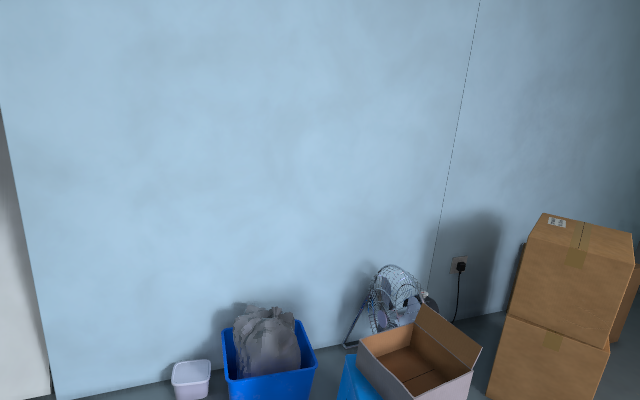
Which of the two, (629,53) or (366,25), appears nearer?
(366,25)

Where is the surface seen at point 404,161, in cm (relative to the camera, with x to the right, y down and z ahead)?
(32.7, -14.9, 146.9)

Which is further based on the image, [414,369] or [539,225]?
[539,225]

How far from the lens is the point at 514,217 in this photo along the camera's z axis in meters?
1.796

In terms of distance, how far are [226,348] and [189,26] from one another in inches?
42.90

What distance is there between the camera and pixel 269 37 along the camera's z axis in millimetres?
1148

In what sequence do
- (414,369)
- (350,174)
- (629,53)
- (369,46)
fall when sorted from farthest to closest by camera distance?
(629,53)
(350,174)
(369,46)
(414,369)

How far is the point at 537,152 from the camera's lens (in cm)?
171.2

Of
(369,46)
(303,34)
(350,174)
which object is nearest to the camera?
(303,34)

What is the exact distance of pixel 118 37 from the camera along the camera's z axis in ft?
3.319

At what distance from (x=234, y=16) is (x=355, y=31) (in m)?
0.389

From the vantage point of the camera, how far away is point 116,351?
4.249 ft

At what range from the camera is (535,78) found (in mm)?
1570

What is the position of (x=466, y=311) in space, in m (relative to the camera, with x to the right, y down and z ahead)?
(0.730, 0.555, 1.891)

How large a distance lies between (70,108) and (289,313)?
0.908m

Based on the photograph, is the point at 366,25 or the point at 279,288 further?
the point at 279,288

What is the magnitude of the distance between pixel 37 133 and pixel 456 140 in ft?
4.601

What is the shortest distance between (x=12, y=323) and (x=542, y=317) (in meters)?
1.771

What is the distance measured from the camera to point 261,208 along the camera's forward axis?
1.318m

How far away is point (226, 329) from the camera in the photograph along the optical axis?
1393 millimetres

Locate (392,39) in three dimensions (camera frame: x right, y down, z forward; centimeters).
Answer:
(24.6, -54.6, 129.1)

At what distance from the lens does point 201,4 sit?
1.056 meters

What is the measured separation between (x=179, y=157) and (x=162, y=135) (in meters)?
0.081
